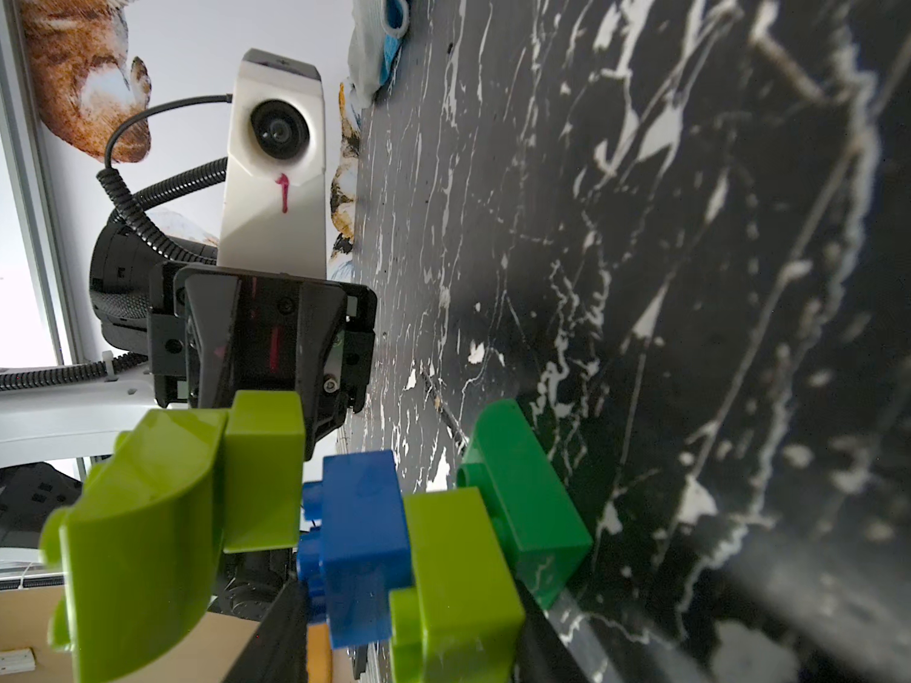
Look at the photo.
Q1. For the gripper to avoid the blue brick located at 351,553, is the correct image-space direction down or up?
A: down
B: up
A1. A

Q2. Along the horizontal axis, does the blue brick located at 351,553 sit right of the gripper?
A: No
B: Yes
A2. A

